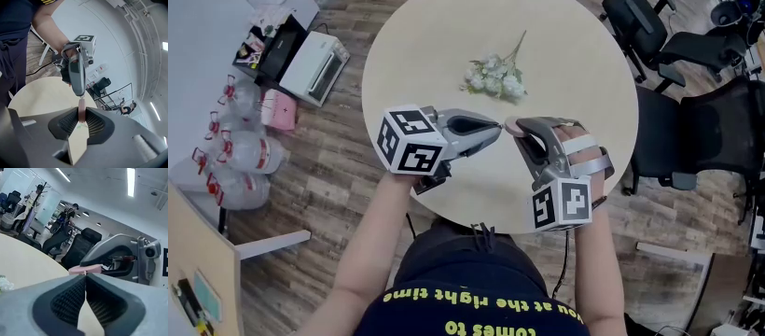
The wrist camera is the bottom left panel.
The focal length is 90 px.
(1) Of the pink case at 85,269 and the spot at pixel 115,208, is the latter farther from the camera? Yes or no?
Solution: Yes.
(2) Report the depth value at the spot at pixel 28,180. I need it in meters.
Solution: 2.963 meters.
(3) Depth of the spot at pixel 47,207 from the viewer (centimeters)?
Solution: 473.0 centimeters.
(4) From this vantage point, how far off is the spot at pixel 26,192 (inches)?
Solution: 129.3 inches.
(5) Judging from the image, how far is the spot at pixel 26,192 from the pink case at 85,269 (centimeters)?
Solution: 498.4 centimeters.
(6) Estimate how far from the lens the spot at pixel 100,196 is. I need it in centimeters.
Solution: 396.9 centimeters.
